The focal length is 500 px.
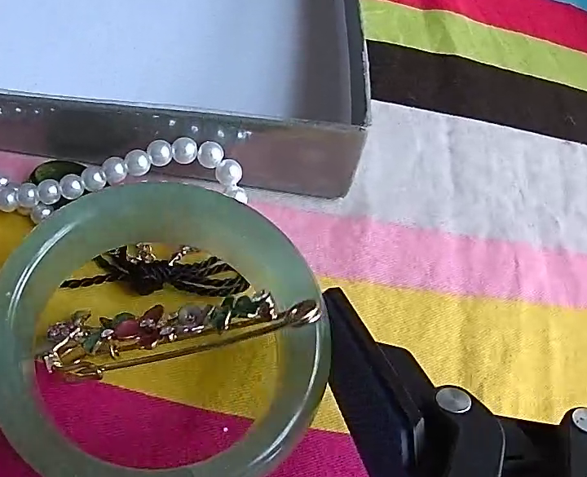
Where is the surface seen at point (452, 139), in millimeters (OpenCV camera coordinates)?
(65, -37, 194)

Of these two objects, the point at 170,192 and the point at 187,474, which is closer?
the point at 187,474

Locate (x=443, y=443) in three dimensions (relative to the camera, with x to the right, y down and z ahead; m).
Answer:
(0.026, 0.033, 0.075)

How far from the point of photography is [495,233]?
17.0 centimetres

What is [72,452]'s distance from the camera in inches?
3.51

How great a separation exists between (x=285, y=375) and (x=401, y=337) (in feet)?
0.159

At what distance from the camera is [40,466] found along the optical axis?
87mm

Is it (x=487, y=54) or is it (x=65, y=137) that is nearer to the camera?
(x=65, y=137)

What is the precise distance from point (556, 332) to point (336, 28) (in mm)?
162

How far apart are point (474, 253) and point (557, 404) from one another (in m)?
0.059

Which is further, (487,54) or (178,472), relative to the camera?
(487,54)

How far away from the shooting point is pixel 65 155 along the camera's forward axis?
0.517 feet

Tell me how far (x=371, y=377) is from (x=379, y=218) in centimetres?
8.4

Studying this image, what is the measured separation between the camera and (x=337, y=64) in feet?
0.673

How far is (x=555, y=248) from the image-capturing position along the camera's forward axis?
0.562ft

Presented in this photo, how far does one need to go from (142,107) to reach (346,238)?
0.075 metres

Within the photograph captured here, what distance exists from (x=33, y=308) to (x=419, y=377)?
0.082m

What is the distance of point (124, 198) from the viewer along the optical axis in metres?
0.113

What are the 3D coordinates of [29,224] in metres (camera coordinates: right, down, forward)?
(-0.083, -0.003, 0.144)

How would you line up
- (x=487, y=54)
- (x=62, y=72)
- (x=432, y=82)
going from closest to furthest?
(x=62, y=72) < (x=432, y=82) < (x=487, y=54)

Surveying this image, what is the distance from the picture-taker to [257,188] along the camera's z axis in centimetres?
16.6

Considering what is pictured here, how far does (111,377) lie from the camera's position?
0.406 ft

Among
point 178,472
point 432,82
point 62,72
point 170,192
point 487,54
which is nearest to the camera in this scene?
point 178,472
